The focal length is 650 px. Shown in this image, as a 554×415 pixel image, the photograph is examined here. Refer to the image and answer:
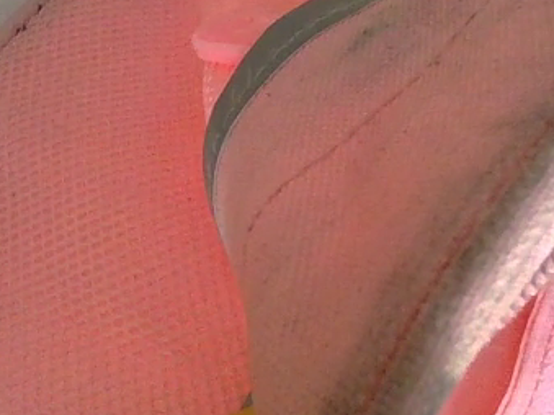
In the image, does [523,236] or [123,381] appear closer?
[523,236]

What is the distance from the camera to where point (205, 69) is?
6.75 inches

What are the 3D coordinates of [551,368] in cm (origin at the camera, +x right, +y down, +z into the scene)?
(7.2, 4.2, 16.8)

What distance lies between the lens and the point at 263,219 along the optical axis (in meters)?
0.094

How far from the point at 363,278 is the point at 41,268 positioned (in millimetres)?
104

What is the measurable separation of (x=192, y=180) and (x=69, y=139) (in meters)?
0.032

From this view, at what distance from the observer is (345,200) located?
0.265 feet

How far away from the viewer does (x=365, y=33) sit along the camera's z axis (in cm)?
9.8

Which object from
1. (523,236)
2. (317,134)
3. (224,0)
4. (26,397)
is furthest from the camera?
(224,0)

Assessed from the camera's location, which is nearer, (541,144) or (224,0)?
(541,144)

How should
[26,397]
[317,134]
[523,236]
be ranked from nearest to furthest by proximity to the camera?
[523,236] < [317,134] < [26,397]

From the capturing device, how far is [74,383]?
0.145m

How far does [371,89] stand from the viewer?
8.9cm

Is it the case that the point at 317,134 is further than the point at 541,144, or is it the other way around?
the point at 317,134

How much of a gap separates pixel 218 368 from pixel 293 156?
0.233ft

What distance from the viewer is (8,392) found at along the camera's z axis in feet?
0.472

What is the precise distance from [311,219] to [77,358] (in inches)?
3.38

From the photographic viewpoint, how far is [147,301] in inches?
5.98

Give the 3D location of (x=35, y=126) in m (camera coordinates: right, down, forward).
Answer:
(-0.060, -0.020, 0.161)

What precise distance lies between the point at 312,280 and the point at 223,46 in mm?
107

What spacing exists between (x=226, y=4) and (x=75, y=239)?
0.073 m

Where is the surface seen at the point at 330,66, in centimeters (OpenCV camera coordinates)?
(0.8, -2.2, 10.0)

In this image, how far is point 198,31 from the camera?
6.82 inches
